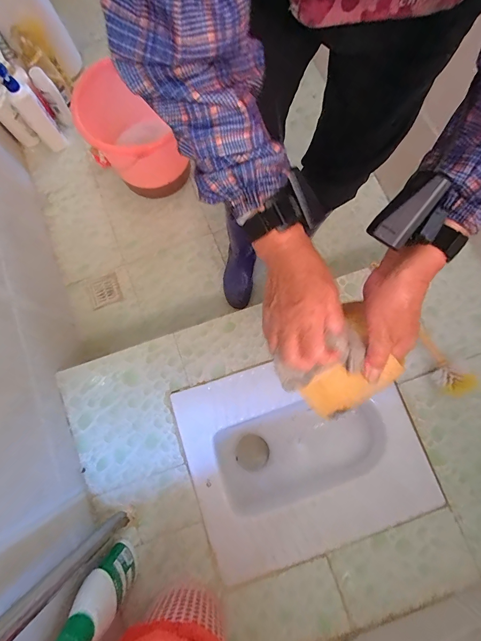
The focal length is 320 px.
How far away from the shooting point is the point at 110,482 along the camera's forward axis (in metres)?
0.72

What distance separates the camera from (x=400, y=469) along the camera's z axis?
0.76 metres

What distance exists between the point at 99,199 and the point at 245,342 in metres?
0.67

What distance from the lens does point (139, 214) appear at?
3.414 feet

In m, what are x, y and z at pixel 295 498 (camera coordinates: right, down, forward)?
(0.128, 0.417, 0.760)

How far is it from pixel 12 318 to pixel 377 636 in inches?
40.01

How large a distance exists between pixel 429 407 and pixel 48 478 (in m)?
0.82

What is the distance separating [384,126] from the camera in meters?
0.52

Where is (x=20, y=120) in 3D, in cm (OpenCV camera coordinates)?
(-62.6, -56.8, 92.2)

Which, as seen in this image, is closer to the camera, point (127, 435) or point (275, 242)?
point (275, 242)

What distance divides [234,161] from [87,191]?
0.90 metres

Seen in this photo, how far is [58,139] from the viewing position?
103.0 centimetres

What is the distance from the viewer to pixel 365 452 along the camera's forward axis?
782mm

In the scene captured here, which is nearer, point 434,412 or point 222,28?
point 222,28

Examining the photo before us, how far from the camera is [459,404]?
772mm

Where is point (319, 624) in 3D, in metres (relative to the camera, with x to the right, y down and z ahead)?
(0.168, 0.651, 0.694)

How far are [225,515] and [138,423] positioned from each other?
28.3 centimetres

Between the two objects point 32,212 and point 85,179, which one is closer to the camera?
point 32,212

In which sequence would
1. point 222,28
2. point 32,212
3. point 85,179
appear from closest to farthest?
1. point 222,28
2. point 32,212
3. point 85,179

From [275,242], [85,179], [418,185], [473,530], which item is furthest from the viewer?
[85,179]

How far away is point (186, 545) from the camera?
706 millimetres

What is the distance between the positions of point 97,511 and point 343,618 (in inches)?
22.64

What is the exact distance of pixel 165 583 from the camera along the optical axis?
69.1 cm
